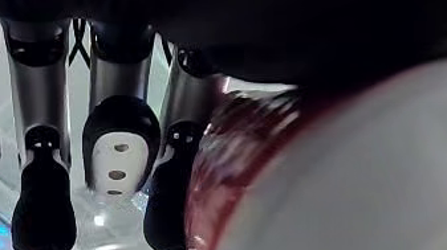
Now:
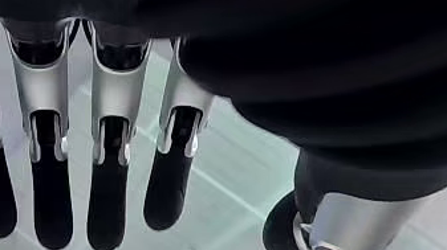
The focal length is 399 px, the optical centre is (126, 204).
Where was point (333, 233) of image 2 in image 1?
moved
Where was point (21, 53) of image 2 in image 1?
on the gripper
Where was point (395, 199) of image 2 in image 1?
on the gripper
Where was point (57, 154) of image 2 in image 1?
moved
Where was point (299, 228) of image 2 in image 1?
on the gripper
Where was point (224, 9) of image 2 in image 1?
on the gripper
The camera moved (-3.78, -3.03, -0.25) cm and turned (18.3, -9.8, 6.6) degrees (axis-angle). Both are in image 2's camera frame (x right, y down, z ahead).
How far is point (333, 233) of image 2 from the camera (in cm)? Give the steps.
In image 1: it moved, so can't triangulate
Estimated depth ~ 8.9 cm
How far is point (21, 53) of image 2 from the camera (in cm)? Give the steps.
In image 1: it moves with the camera, so can't triangulate
Estimated depth ~ 11.3 cm
